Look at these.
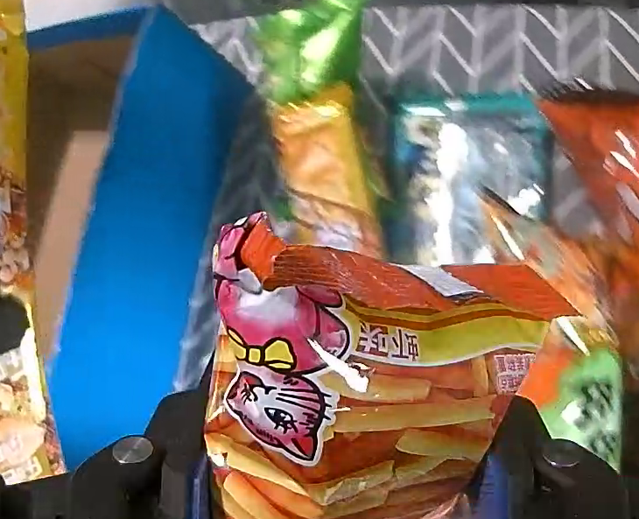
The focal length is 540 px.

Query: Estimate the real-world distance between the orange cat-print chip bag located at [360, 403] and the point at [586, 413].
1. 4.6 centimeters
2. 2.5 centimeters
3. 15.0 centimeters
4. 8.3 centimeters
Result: 3
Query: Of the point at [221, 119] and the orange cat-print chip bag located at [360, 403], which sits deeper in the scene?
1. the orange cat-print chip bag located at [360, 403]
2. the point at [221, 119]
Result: 2
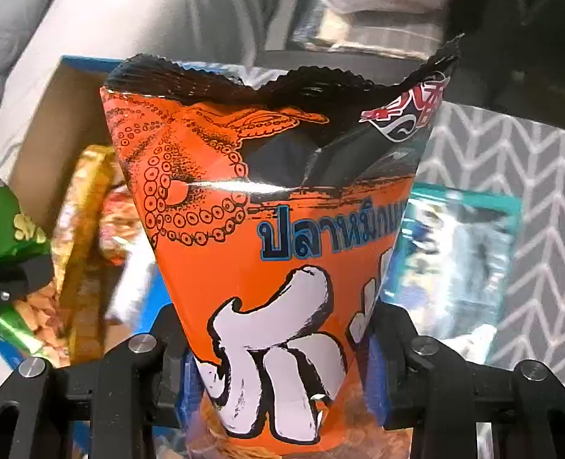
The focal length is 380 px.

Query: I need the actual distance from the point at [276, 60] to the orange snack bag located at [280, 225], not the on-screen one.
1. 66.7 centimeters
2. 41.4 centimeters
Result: 2
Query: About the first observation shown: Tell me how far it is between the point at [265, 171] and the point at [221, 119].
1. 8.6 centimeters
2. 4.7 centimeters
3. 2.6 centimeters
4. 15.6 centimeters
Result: 2
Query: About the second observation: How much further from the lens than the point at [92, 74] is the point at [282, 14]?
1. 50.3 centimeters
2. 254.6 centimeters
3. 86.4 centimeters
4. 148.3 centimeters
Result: 3
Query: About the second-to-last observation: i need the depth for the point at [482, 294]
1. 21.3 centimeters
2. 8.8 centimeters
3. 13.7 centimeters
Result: 2
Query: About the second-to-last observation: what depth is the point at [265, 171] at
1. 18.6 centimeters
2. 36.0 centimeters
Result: 2
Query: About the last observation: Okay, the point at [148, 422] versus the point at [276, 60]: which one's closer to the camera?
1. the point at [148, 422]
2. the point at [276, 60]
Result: 1
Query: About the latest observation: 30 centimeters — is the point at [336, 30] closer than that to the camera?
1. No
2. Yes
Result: 1
